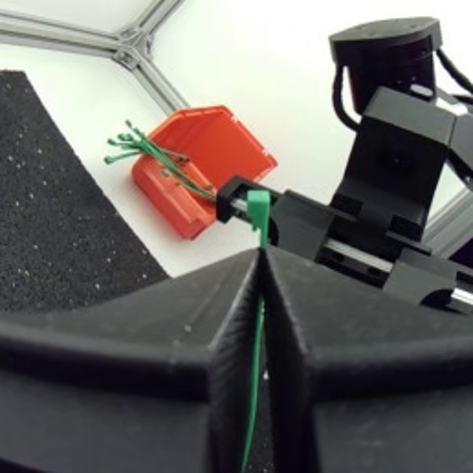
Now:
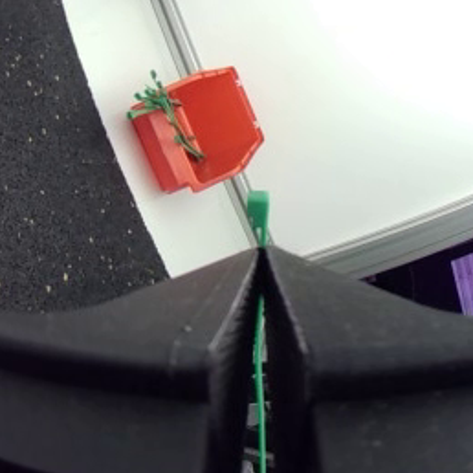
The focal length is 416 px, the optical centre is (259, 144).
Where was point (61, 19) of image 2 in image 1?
[36, 103]
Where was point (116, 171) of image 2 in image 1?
[120, 224]
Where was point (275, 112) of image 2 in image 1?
[285, 138]
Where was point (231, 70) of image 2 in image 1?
[223, 108]
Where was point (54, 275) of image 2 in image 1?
hidden
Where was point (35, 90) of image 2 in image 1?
[18, 163]
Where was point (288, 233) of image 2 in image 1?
hidden
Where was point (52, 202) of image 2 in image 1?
[47, 255]
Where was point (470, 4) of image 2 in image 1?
out of view
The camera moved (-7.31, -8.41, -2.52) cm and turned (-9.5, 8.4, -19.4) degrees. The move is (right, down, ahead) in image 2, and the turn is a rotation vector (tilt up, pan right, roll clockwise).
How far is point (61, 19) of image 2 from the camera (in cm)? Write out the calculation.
Same point in image 1: (36, 103)
Lens distortion: too large to triangulate
Depth ≈ 45.2 cm
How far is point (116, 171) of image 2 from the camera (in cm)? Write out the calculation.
Same point in image 1: (120, 224)
Lens distortion: too large to triangulate
Depth ≈ 46.9 cm
